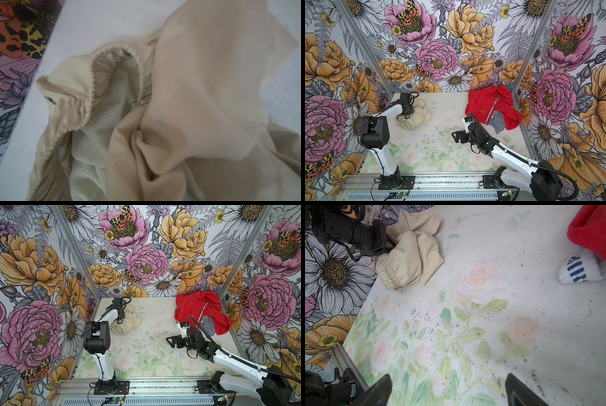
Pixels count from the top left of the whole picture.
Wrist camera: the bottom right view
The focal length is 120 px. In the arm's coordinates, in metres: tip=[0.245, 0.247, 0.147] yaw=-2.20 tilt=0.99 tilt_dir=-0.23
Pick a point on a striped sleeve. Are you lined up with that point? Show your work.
Striped sleeve: pixel (579, 270)
Where the gripper would land if it went straight down: (486, 372)
Offset right in the image ≈ 0.154 m
Offset up in the image ≈ 0.127 m
Image right, in the arm's axes = (cos(yaw), sin(yaw)) = (cos(-2.20), sin(-2.20)) = (-0.589, -0.808)
Image up, in the arm's axes = (-sin(yaw), cos(yaw)) = (0.808, -0.589)
Move = offset right × image right + offset up × image up = 0.154 × (-0.589, -0.808) + 0.127 × (0.808, -0.589) = (0.012, -0.199) m
Target = tip + move = (0.245, 0.247) + (0.012, -0.199) = (0.257, 0.048) m
Distance to move = √(0.012² + (-0.199)²) = 0.199 m
Lined up (within 0.02 m)? 0.199 ≥ 0.02, so no
